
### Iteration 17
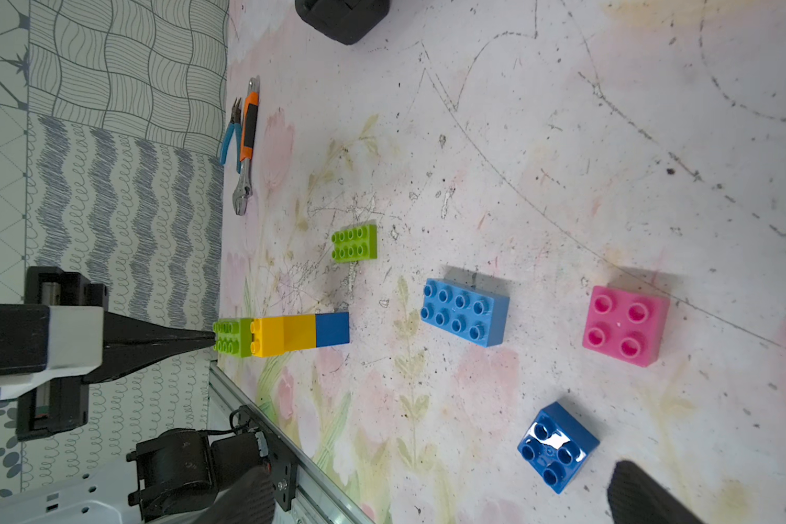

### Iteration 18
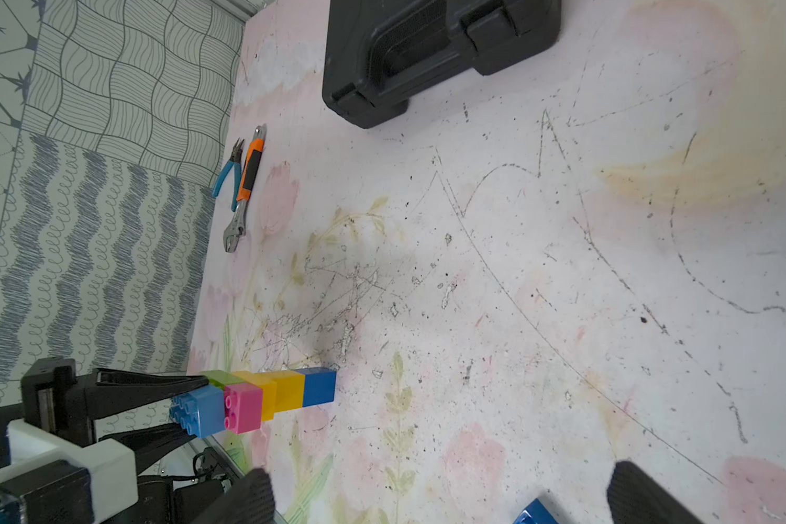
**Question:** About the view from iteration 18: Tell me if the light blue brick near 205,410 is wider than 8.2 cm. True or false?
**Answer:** False

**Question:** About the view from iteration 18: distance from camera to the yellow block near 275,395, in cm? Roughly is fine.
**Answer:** The scene depth at the yellow block near 275,395 is 32 cm.

